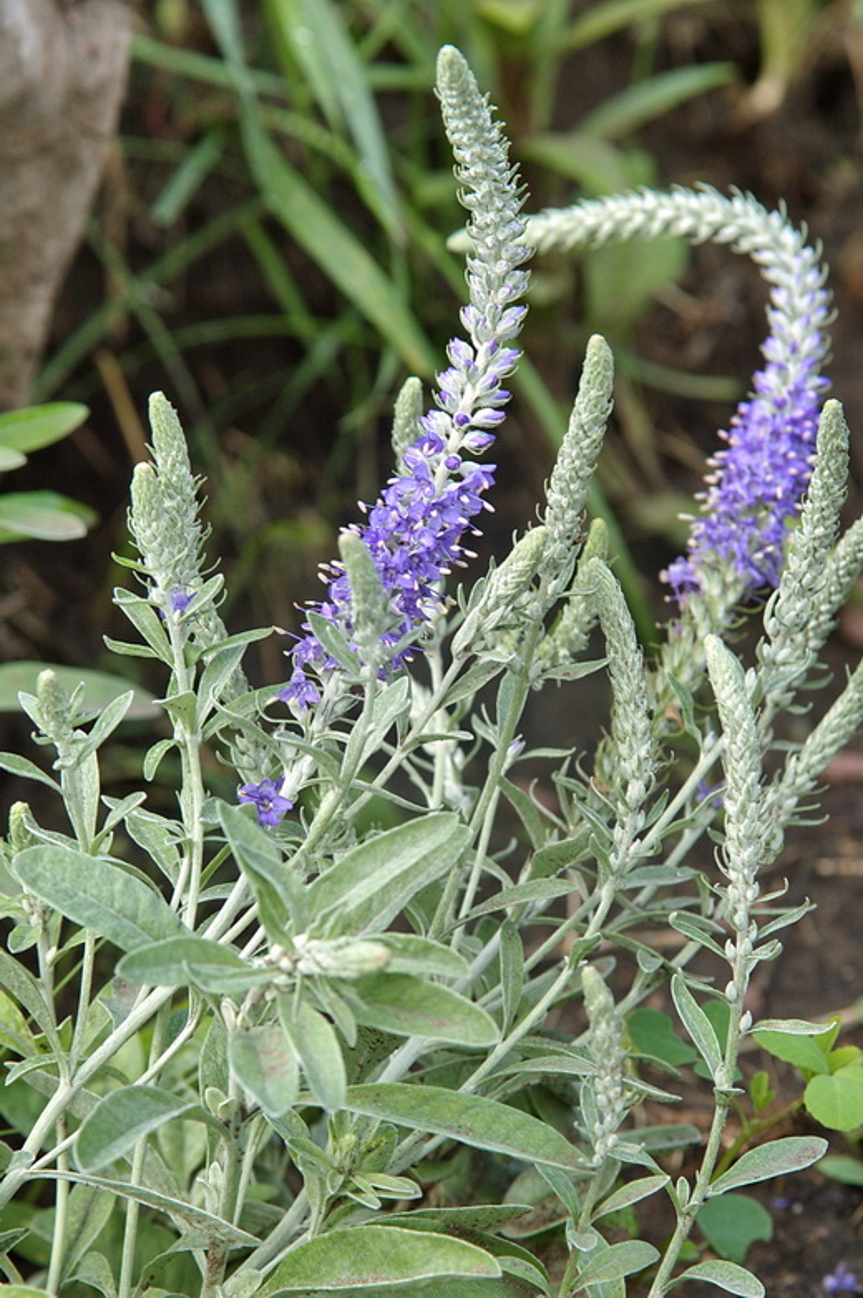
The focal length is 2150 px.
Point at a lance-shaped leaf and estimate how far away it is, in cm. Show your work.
Location: (465, 1121)
Opposite edges: (347, 1089), (583, 1157)
Size in the image = √((583 − 347)² + (1157 − 1089)²) = 246 px
Physical size ≈ 5.1 cm
Depth = focal length × physical size ÷ size in the image = 2150 × 5.1 ÷ 246 = 44.6 cm
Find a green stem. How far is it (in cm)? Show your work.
Location: (58, 1220)
Opposite edges: (55, 1292), (62, 1117)
Size in the image = √((62 − 55)² + (1292 − 1117)²) = 175 px
Physical size ≈ 3.9 cm
Depth = focal length × physical size ÷ size in the image = 2150 × 3.9 ÷ 175 = 47.9 cm
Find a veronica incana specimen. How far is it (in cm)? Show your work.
Location: (460, 405)
Opposite edges: (385, 669), (465, 62)
Size in the image = √((465 − 385)² + (669 − 62)²) = 612 px
Physical size ≈ 12.8 cm
Depth = focal length × physical size ÷ size in the image = 2150 × 12.8 ÷ 612 = 45.0 cm
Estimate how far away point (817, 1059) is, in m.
0.53
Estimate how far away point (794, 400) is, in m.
0.54
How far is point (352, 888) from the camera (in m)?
0.42
